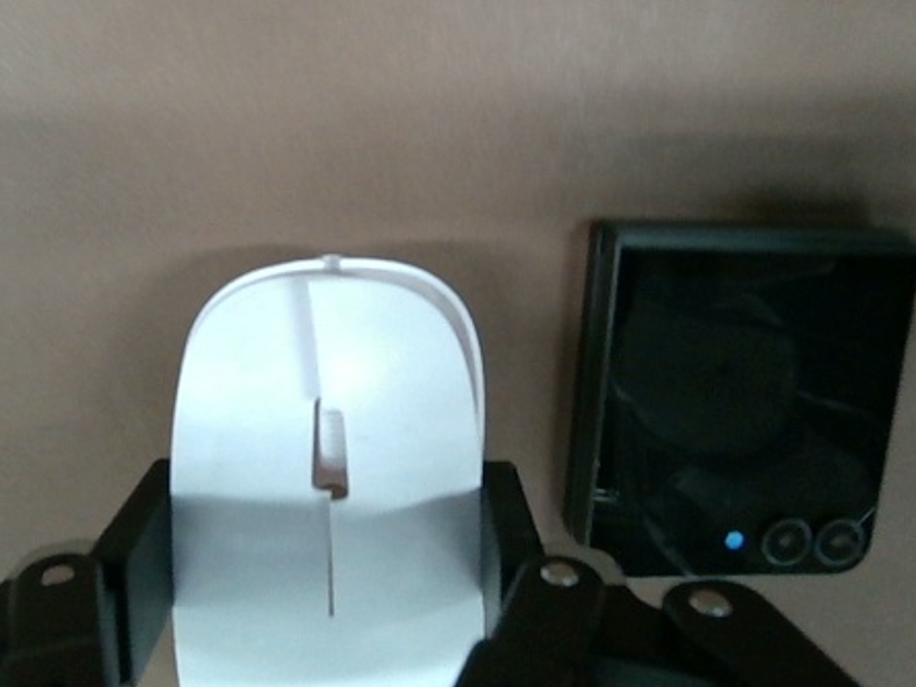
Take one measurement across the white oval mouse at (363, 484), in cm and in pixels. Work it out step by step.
Physical span ~ 5.5 cm
Opposite edges: (172, 484), (479, 484)
Span in pixels = 479 - 172 = 307 px
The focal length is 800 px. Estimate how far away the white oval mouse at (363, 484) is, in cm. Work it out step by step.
Depth = focal length * physical span / span in pixels = 800 * 5.5 / 307 = 14.3 cm
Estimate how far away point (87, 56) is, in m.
0.17
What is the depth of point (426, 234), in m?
0.18
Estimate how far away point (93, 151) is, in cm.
17.2
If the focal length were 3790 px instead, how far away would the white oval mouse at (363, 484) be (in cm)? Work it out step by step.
Depth = focal length * physical span / span in pixels = 3790 * 5.5 / 307 = 67.9 cm
